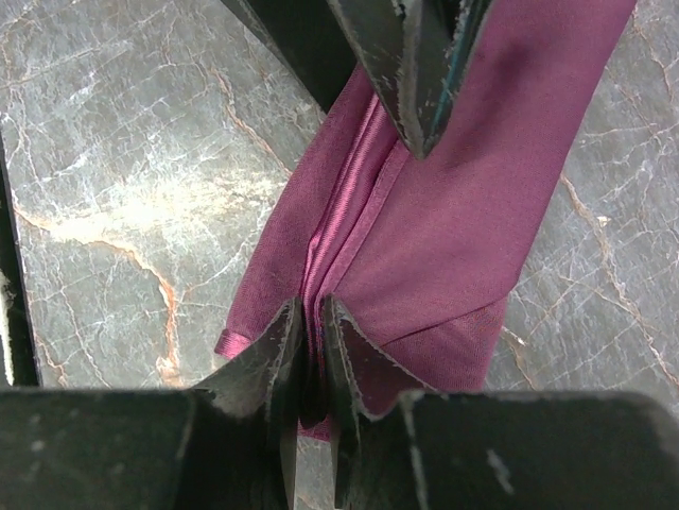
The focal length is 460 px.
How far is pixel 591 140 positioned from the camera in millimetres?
180

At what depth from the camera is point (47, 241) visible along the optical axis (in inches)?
6.15

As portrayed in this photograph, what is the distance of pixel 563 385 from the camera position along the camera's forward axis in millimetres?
170

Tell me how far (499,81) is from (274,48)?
82 mm

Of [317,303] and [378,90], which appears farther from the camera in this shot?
[317,303]

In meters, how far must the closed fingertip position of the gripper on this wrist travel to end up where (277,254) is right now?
0.02

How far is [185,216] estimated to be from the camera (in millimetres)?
162

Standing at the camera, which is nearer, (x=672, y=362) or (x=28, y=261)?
(x=28, y=261)

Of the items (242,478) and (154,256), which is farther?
(154,256)

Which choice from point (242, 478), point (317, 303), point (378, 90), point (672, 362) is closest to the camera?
point (242, 478)

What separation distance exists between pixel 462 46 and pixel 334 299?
0.262 feet

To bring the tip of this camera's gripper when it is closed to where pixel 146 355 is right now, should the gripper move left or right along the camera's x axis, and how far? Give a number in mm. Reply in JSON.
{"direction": "left", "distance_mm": 59}

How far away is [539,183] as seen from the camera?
0.17m

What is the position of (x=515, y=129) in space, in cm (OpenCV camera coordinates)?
(6.2, -4.5, 16.6)

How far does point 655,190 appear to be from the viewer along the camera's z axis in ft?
0.59

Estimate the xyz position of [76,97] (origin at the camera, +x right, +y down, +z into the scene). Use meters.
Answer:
(-0.096, -0.057, 0.162)

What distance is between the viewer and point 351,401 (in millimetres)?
73

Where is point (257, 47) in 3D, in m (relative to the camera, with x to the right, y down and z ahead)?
(-0.031, -0.078, 0.170)

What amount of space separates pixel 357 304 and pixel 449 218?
0.144 feet

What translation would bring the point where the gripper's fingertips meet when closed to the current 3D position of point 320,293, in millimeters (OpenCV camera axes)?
(2, -4, 3)

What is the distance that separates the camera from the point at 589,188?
178 millimetres

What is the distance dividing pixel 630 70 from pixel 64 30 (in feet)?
0.71

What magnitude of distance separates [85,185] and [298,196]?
0.253 ft

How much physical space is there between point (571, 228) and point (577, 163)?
1.01 inches

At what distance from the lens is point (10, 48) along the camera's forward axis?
161 mm

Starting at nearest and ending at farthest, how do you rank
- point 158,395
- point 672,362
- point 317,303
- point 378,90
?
point 158,395 → point 378,90 → point 317,303 → point 672,362

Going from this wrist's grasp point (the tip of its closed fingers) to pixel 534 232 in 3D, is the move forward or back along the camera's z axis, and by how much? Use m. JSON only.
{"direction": "forward", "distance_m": 0.020}
